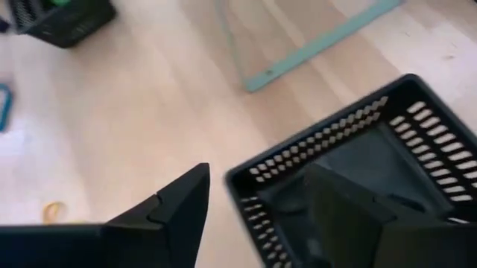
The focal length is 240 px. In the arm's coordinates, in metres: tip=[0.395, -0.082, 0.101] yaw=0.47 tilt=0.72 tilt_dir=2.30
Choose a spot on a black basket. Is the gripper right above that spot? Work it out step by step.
Black basket: at (60, 24)
Spot straight below the gripper: (277, 194)
Gap right in the picture ≈ -0.240 m
Gap up in the picture ≈ 0.194 m
Picture right, in the arm's axes = (cos(yaw), sin(yaw)) = (cos(0.47), sin(0.47)) = (0.892, 0.453)
Picture up, in the arm's axes = (-sin(yaw), cos(yaw)) = (-0.453, 0.892)
Move = gap right · picture right + gap up · picture up = -0.240 · (0.892, 0.453) + 0.194 · (-0.453, 0.892) = (-0.302, 0.064) m
New position = tip + move = (0.395, -0.082) + (-0.302, 0.064) = (0.093, -0.018) m
Distance to move = √((-0.302)² + 0.064²) = 0.309 m
Lined up (within 0.02 m)? 0.309 ≥ 0.02, so no
